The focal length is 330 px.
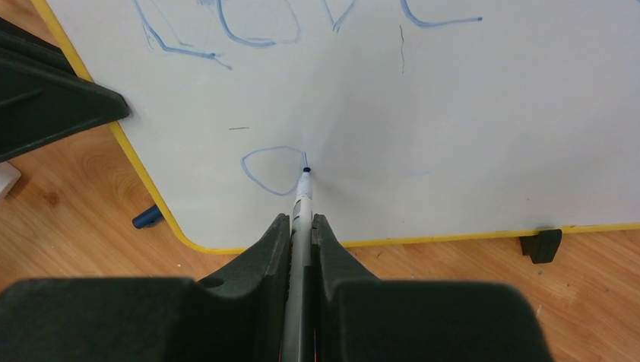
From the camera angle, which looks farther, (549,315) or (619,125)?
(549,315)

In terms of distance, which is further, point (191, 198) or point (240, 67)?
point (191, 198)

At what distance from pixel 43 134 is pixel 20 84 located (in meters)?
0.03

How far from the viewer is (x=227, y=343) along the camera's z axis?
4.2 cm

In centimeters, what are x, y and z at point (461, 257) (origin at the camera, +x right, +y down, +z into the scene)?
(11.1, 6.0, 25.7)

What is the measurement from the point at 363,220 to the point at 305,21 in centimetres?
13.1

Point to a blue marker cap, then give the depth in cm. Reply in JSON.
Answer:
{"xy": [147, 218], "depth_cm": 27.7}

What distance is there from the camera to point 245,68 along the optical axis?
0.15 m

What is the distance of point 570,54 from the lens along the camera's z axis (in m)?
0.15

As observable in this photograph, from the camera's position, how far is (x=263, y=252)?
0.10m

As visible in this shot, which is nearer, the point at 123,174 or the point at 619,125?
the point at 619,125

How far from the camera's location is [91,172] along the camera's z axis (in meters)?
0.30

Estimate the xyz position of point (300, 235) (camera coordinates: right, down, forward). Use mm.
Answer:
(-7, 20, 118)

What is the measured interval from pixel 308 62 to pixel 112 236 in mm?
247

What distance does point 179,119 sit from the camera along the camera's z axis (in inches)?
6.72

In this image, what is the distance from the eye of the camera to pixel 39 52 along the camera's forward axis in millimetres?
154

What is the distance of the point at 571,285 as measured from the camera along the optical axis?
0.804 feet

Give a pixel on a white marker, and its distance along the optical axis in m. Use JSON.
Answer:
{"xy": [302, 197], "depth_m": 0.163}

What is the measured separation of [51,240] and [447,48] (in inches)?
13.88
